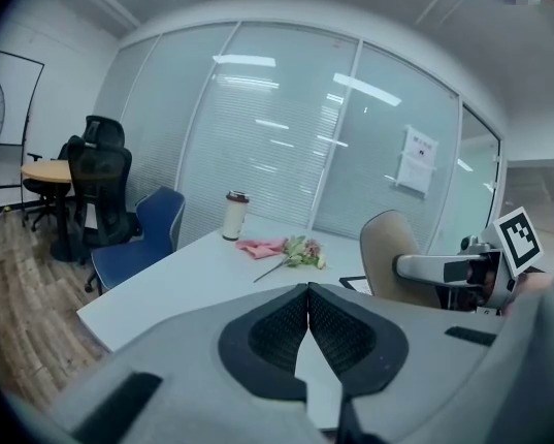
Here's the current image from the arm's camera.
Estimate the distance that separates the surface at (226, 147) and the surface at (425, 113).
A) 1631 mm B) 2359 mm C) 3411 mm
A) 1631 mm

Which is at less depth: the surface at (181, 150) or the surface at (306, 134)?
A) the surface at (181, 150) B) the surface at (306, 134)
B) the surface at (306, 134)

Can you measure the surface at (199, 266) to the surface at (306, 134)?
A) 529 mm B) 980 mm
B) 980 mm

